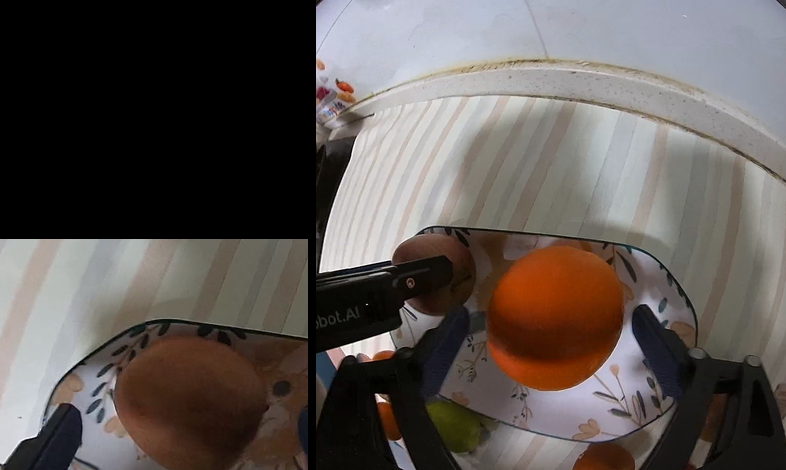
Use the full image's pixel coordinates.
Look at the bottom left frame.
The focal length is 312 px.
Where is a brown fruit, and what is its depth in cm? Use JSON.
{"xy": [192, 405], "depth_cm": 10.9}
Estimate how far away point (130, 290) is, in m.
0.175
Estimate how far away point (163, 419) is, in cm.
10.9
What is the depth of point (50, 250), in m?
0.167
